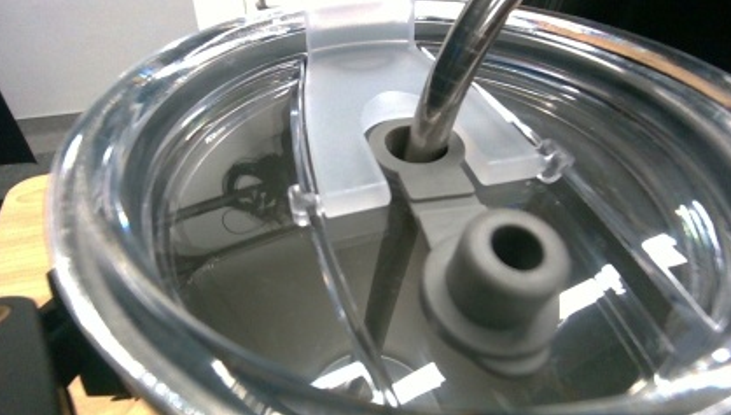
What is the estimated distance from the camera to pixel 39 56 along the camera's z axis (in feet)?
4.498

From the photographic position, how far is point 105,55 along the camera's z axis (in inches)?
56.47

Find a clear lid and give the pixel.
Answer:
(256, 172)

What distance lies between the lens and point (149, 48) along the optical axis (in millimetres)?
1467

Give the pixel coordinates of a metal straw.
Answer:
(457, 67)

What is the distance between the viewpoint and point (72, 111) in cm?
152.5

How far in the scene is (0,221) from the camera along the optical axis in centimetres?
32.7

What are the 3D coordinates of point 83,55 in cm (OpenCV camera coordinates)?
(-106.2, -57.2, 141.0)

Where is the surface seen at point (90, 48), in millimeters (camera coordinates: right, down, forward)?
(-1030, -596, 1404)

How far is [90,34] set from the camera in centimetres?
137.4

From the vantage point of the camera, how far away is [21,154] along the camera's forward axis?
1.023 meters

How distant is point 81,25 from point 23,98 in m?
0.387

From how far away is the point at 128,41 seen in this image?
1429 mm
